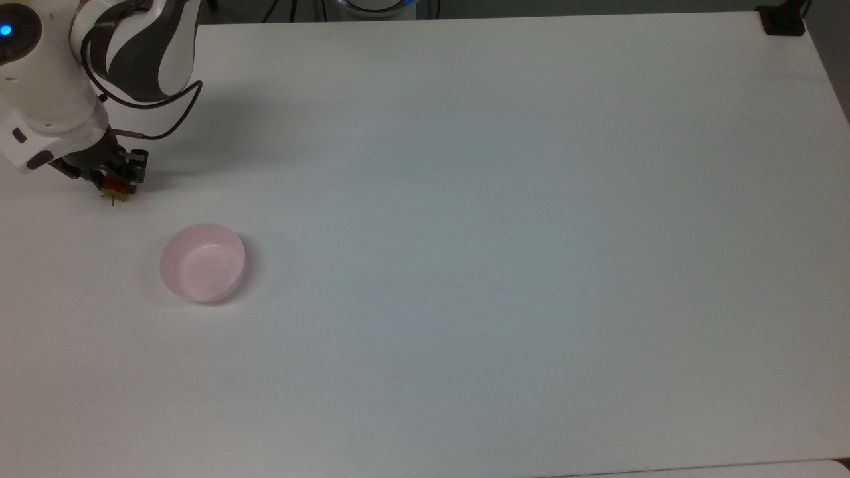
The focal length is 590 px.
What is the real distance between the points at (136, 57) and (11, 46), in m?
0.114
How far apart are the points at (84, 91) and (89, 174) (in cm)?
19.7
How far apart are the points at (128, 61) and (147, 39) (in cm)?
3.2
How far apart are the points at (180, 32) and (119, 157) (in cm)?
24.6
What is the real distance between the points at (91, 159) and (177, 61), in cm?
21.3
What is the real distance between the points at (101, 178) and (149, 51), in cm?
34.2
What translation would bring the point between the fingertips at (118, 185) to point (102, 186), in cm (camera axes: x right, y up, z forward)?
-1.9, -0.2, -1.2
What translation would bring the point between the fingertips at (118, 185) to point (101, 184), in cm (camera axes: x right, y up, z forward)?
-1.9, 0.1, -1.2
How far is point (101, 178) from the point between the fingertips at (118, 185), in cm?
2.6
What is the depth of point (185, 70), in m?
0.702
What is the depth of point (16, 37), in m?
0.601
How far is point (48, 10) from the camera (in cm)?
63.0
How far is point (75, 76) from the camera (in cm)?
67.0
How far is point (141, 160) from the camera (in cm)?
84.9
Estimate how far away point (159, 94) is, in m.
0.694
